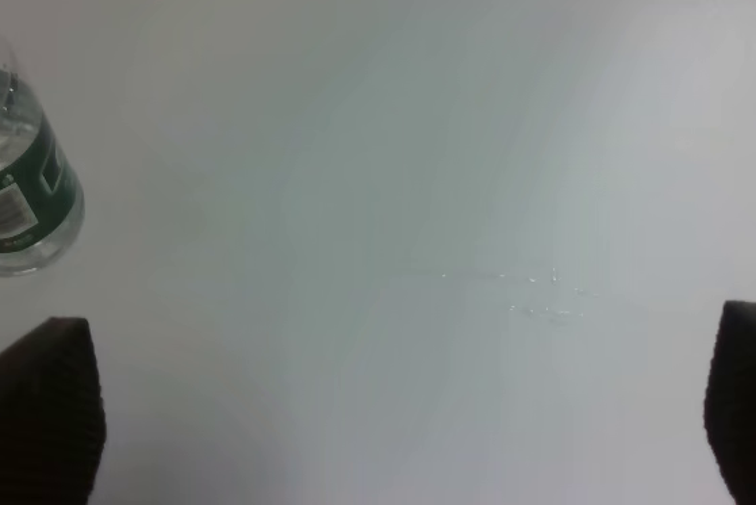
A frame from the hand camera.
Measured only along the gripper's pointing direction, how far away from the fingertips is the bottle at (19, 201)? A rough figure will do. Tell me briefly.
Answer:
206 millimetres more.
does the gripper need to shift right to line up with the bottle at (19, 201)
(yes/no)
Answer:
no
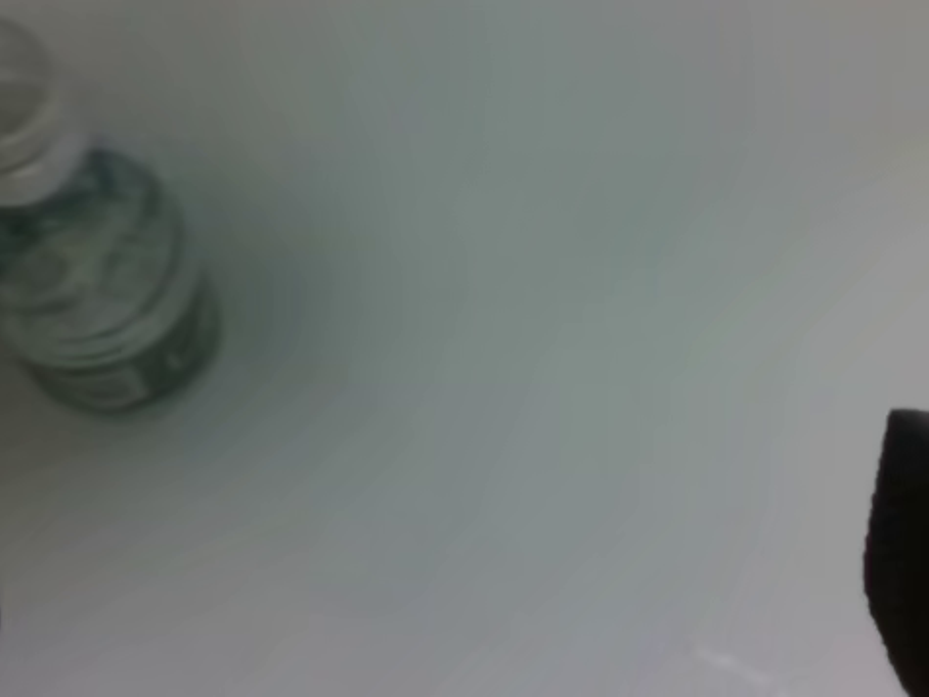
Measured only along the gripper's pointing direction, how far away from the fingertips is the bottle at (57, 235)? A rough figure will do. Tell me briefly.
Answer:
143 millimetres more.
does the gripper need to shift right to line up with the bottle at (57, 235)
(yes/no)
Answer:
no
